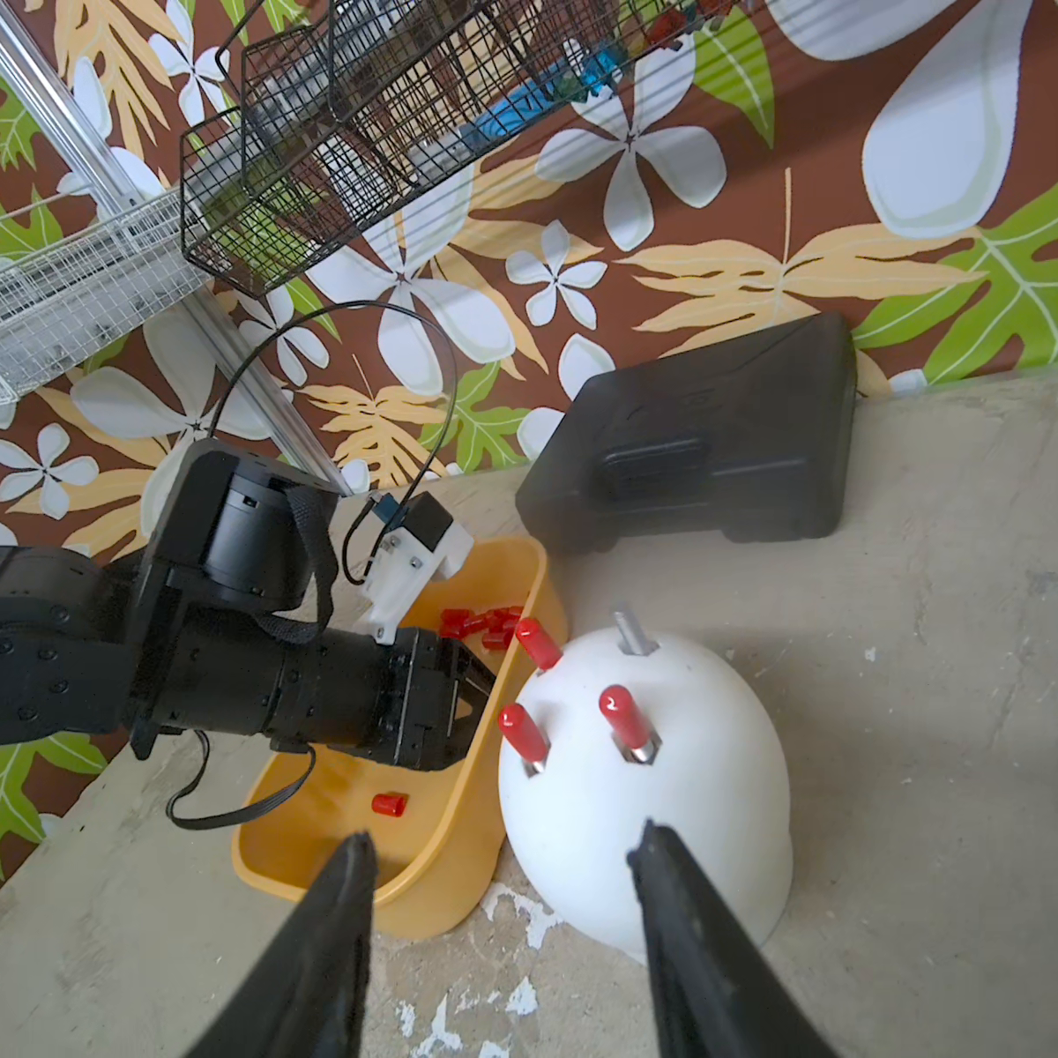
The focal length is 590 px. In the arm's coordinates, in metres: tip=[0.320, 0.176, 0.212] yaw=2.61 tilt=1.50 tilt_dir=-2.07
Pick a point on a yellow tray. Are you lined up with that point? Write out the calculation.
Yellow tray: pixel (438, 846)
Spot straight below the gripper: below the image
Gap right in the image ≈ -0.105 m
Gap up in the image ≈ 0.109 m
Image right, in the arm's axes = (cos(yaw), sin(yaw)) = (cos(2.61), sin(2.61)) = (-0.862, 0.507)
Image up, in the arm's axes = (-sin(yaw), cos(yaw)) = (-0.507, -0.862)
Move = gap right * image right + gap up * image up = -0.105 * (-0.862, 0.507) + 0.109 * (-0.507, -0.862) = (0.035, -0.147) m
Target = tip + move = (0.320, 0.176) + (0.035, -0.147) = (0.355, 0.029) m
Length of the move = sqrt(0.035^2 + (-0.147)^2) = 0.151 m
Lined up (within 0.02 m)? 0.151 >= 0.02, so no
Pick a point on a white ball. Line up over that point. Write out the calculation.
White ball: pixel (579, 809)
Spot straight below the gripper: below the image
Gap right in the image ≈ -0.018 m
Gap up in the image ≈ 0.073 m
Image right, in the arm's axes = (cos(yaw), sin(yaw)) = (cos(2.61), sin(2.61)) = (-0.862, 0.507)
Image up, in the arm's axes = (-sin(yaw), cos(yaw)) = (-0.507, -0.862)
Move = gap right * image right + gap up * image up = -0.018 * (-0.862, 0.507) + 0.073 * (-0.507, -0.862) = (-0.021, -0.072) m
Target = tip + move = (0.320, 0.176) + (-0.021, -0.072) = (0.299, 0.104) m
Length of the move = sqrt((-0.021)^2 + (-0.072)^2) = 0.075 m
Lined up before the move (within 0.02 m)? 0.075 >= 0.02, so no
